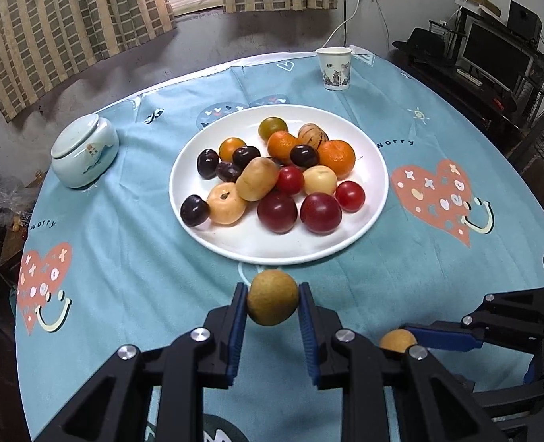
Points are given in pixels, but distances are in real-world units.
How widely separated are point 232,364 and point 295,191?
0.192 meters

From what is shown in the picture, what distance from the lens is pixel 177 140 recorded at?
353 millimetres

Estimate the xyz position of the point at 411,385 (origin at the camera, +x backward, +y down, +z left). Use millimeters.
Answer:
(-51, 49, -41)

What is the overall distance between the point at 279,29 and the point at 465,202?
101.2 centimetres

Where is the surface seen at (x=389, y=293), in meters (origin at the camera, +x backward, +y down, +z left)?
(-0.209, 0.070, -0.114)

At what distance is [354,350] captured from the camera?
2.68 inches

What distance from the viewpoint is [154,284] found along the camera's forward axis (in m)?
0.226

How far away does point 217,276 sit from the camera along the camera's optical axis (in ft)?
0.744

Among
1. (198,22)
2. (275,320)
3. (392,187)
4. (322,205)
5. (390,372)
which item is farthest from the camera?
(198,22)

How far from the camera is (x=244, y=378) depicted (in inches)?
6.93

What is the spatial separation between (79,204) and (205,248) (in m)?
0.250

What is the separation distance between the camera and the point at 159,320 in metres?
0.205

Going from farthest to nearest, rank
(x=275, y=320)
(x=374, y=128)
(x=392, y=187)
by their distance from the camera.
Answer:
(x=374, y=128) → (x=392, y=187) → (x=275, y=320)

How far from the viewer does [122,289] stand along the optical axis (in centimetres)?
22.3

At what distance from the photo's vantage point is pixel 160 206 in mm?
283

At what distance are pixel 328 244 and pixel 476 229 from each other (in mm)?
217

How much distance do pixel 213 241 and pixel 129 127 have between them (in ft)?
1.116

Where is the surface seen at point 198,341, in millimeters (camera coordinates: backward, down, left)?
(-73, 40, 25)

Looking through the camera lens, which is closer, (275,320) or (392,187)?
(275,320)

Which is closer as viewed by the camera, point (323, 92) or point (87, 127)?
point (87, 127)

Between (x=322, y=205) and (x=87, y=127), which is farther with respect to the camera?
(x=87, y=127)

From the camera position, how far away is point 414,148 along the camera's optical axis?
314 millimetres

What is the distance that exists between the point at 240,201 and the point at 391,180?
192 millimetres
